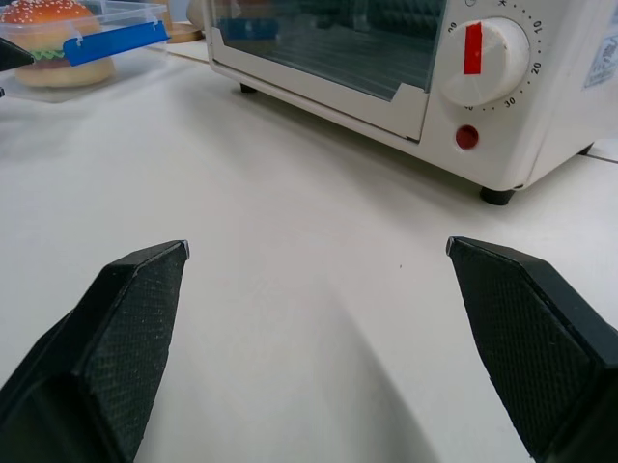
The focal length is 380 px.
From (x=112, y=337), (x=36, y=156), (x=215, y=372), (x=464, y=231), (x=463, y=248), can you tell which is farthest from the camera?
(x=36, y=156)

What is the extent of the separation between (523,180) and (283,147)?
0.563 feet

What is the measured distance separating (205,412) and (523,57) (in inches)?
8.00

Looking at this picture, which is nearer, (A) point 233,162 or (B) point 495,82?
(B) point 495,82

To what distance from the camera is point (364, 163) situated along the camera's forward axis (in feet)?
0.911

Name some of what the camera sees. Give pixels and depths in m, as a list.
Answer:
- small red button [466, 137]: 0.208 m

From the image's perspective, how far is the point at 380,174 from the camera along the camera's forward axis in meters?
0.265

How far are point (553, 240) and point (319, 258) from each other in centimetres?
12.8

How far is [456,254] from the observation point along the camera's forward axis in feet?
0.331

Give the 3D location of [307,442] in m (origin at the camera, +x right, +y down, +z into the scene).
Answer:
(0.001, 0.065, 0.117)

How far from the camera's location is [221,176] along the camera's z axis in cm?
26.2

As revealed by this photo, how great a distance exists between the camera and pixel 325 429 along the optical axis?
0.393 feet

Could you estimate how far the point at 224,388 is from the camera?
5.19 inches

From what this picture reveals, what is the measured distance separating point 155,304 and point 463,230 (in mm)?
180

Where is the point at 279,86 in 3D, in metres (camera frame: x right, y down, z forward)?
(-0.020, -0.119, 0.316)

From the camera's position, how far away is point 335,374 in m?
0.136

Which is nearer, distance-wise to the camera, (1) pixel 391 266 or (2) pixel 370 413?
(2) pixel 370 413

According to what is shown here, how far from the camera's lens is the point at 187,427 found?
0.395 ft
